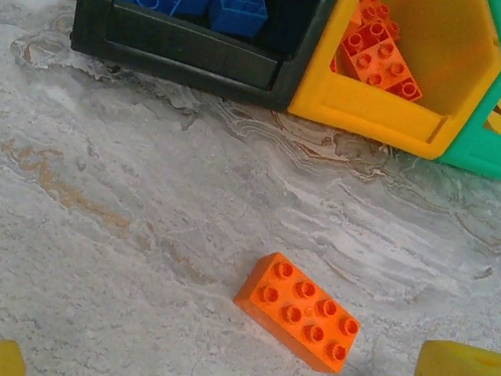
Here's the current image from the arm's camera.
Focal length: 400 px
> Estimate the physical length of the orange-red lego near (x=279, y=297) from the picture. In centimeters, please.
approximately 6.4 centimetres
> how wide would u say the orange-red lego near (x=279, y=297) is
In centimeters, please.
approximately 3.5 centimetres
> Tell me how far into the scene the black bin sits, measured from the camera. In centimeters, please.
approximately 21.3 centimetres
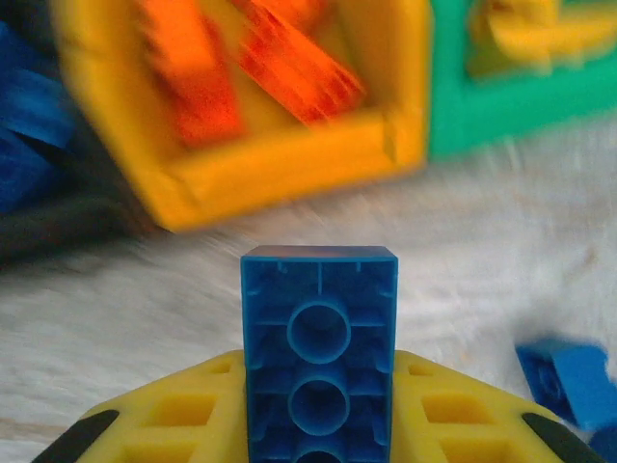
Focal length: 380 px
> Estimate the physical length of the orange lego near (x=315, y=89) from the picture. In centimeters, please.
approximately 6.2 centimetres
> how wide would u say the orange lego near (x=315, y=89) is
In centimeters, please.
approximately 3.1 centimetres
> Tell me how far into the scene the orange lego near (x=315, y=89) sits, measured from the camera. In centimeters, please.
approximately 17.7 centimetres
